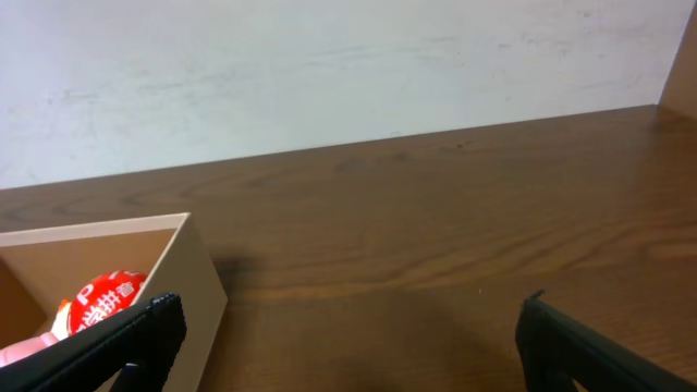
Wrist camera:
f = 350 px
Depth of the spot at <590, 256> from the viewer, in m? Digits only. 0.325
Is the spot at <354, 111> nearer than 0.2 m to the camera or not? No.
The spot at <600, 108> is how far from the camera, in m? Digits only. 0.604
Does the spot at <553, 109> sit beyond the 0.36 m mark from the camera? Yes.
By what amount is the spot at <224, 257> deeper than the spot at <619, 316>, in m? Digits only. 0.124
